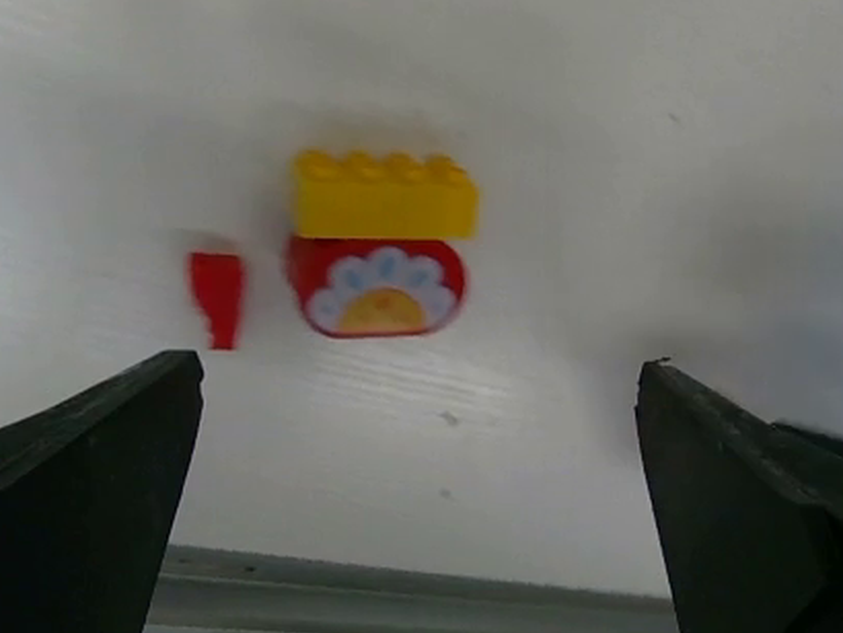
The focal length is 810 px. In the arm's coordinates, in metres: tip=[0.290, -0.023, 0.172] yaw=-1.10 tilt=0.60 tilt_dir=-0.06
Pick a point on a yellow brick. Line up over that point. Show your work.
Yellow brick: at (356, 196)
Where the gripper would land: (297, 193)
Offset right in the image ~ 0.020 m
Offset up in the image ~ -0.002 m
Image right, in the arm's axes = (cos(yaw), sin(yaw)) = (cos(-1.10), sin(-1.10)) = (0.454, -0.891)
Image up, in the arm's axes = (-sin(yaw), cos(yaw)) = (0.891, 0.454)
Move = offset right * image right + offset up * image up = 0.020 * (0.454, -0.891) + (-0.002) * (0.891, 0.454) = (0.007, -0.019) m
Target = tip + move = (0.290, -0.023) + (0.007, -0.019) = (0.297, -0.042) m
Distance to move = sqrt(0.007**2 + (-0.019)**2) = 0.02025 m
Lined up before the move (within 0.02 m)? 0.02025 >= 0.02, so no
